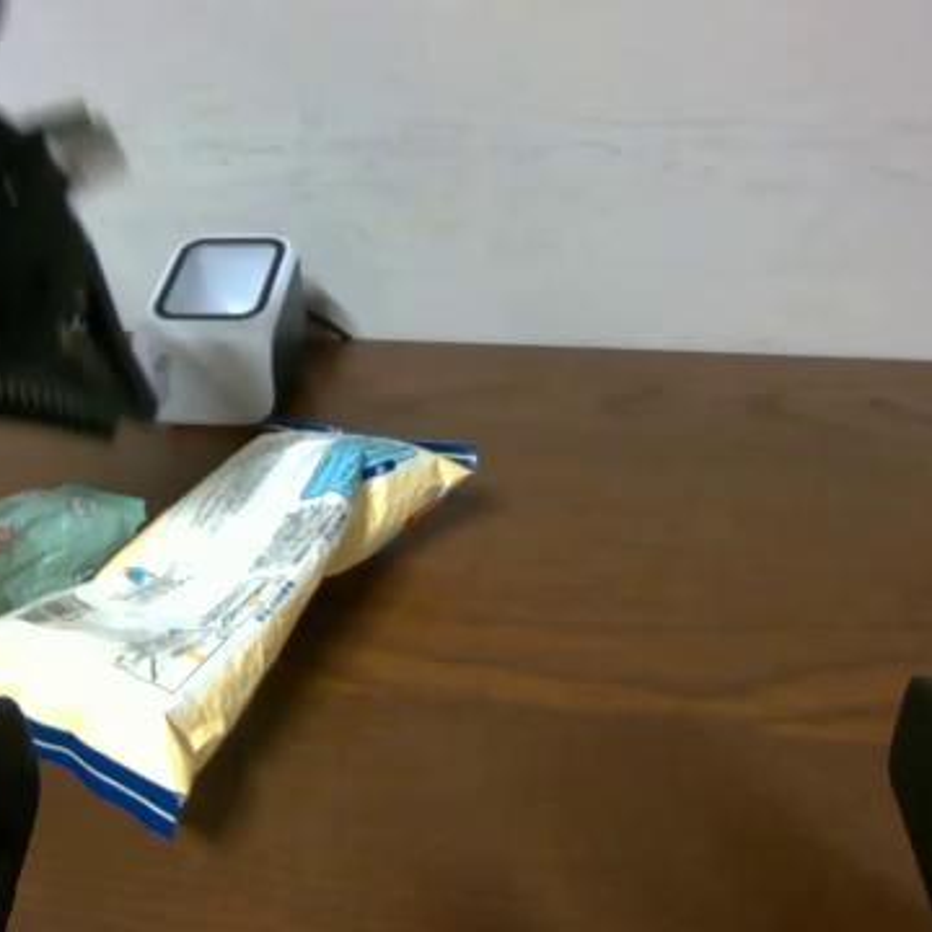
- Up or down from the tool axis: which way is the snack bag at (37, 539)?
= down
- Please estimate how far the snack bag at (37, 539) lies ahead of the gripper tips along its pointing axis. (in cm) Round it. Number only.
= 25
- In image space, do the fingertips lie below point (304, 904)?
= no
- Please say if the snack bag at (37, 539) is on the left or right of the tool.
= left
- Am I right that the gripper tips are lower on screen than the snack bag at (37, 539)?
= yes
